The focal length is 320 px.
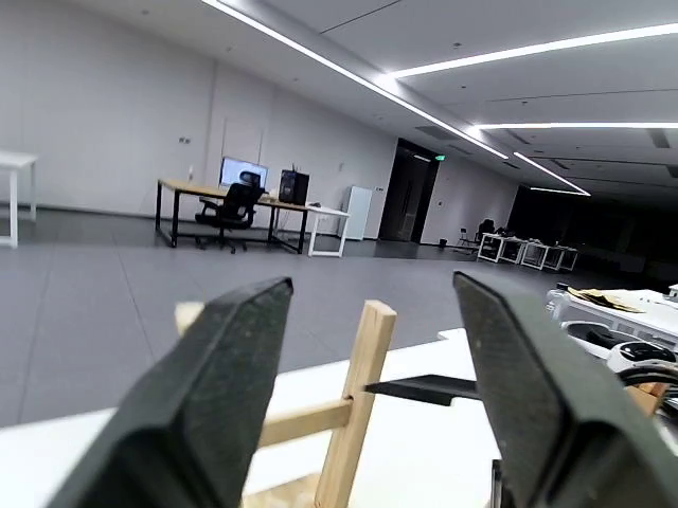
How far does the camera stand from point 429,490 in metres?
0.384

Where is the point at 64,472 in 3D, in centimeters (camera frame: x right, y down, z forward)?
(-29.4, 20.6, 32.3)

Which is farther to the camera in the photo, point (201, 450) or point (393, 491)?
point (393, 491)

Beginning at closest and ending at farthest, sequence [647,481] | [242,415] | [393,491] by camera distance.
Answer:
[647,481] → [242,415] → [393,491]

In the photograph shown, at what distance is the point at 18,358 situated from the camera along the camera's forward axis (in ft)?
4.416

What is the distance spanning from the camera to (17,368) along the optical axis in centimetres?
129.6

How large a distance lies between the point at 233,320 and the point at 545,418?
63 mm

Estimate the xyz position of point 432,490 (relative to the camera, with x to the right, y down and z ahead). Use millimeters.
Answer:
(97, 263, 384)

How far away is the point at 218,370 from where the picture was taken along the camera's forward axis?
2.49 inches

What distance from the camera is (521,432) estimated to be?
6.5 cm

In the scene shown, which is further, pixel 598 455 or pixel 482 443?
pixel 482 443

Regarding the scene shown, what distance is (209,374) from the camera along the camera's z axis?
0.061 meters

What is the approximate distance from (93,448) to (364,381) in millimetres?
208

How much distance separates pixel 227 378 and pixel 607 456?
0.222ft

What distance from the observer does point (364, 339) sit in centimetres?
24.3

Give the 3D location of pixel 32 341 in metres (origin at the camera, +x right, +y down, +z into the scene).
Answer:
(-1.467, 0.324, 1.462)

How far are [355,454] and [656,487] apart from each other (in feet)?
0.797

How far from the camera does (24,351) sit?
4.576 ft

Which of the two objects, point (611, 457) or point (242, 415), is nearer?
point (611, 457)

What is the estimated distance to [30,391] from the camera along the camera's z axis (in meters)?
1.214

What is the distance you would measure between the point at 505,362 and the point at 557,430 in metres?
0.016

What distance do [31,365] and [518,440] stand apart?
190.5 centimetres

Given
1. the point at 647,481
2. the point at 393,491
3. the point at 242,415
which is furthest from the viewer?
the point at 393,491
